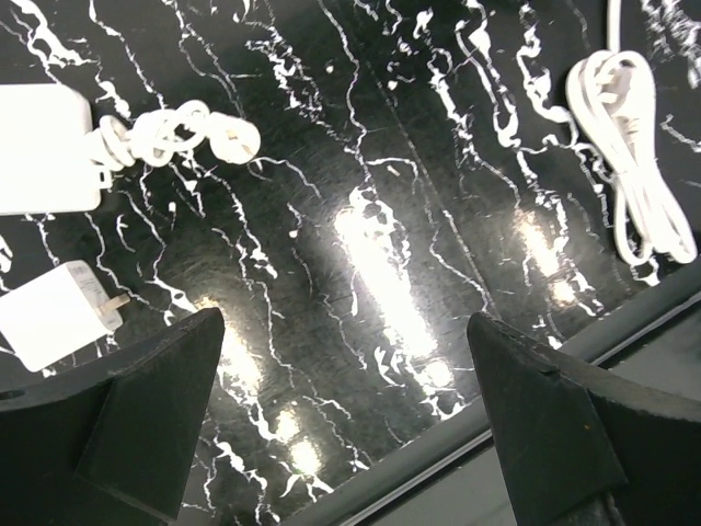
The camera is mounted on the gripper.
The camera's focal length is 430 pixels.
Please report the distance between the lens and the small white charger near (53, 318).
A. 2.8 inches
B. 5.5 inches
C. 10.9 inches
D. 1.4 inches
C. 10.9 inches
Estimate the real-world distance between the small white charger near (53, 318) and point (70, 59).
A. 7.0 inches
B. 4.6 inches
A. 7.0 inches
Give an estimate of the distance between point (175, 450) and point (282, 36).
A. 20.3 inches
B. 11.7 inches
B. 11.7 inches
